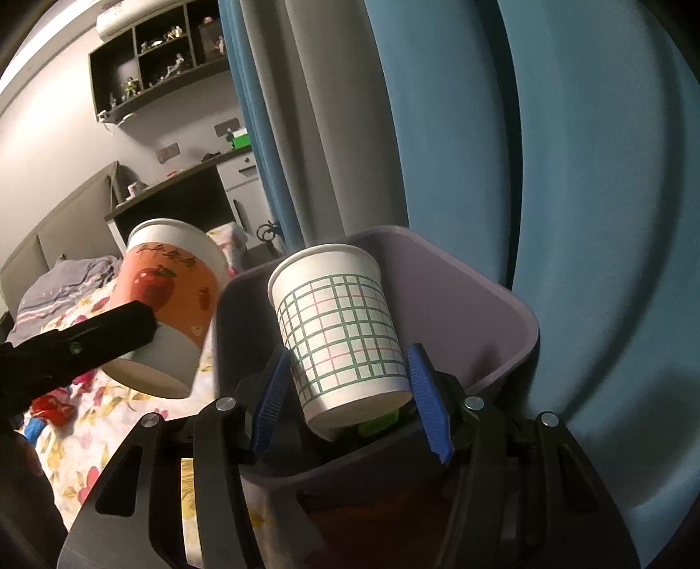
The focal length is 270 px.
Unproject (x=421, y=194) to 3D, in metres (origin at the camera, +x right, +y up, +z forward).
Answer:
(0.073, 0.091, 0.253)

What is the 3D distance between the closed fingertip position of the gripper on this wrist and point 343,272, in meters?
0.043

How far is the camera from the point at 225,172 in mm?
1181

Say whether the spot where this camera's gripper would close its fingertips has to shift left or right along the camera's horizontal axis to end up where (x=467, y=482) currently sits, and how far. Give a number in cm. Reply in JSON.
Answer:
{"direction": "right", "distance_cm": 2.7}

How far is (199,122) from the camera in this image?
4.570 ft

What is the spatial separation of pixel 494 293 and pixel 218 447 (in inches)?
8.30

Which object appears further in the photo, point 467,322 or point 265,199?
point 265,199

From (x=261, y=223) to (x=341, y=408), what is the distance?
4.656ft

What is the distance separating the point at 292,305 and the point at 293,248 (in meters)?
0.513

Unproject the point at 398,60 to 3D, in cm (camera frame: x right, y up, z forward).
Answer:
(4.3, 19.5, 17.1)

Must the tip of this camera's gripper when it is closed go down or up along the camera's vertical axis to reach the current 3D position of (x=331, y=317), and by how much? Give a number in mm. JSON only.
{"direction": "up", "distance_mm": 23}

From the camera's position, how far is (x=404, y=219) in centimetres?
33.0

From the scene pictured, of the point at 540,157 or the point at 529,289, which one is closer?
the point at 540,157

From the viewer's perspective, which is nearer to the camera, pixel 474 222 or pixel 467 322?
pixel 474 222

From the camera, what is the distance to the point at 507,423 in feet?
0.222

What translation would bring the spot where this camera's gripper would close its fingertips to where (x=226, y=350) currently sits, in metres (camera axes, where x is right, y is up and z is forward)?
(-0.106, -0.019, 0.082)

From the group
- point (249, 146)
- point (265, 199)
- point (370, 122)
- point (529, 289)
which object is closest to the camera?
point (529, 289)

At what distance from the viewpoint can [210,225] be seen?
4.658 ft

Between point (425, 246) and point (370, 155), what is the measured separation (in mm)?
125

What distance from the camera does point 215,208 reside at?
1.344 metres

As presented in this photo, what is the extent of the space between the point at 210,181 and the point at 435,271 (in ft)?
4.565

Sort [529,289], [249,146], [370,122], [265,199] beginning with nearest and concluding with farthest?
[529,289] → [370,122] → [249,146] → [265,199]

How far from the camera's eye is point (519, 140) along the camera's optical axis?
143 millimetres

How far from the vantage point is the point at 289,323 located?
12.3 centimetres

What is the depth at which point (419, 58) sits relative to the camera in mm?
152

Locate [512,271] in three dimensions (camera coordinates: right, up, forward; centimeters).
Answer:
(14.1, 1.3, 20.2)

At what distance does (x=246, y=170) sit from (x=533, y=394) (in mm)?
1411
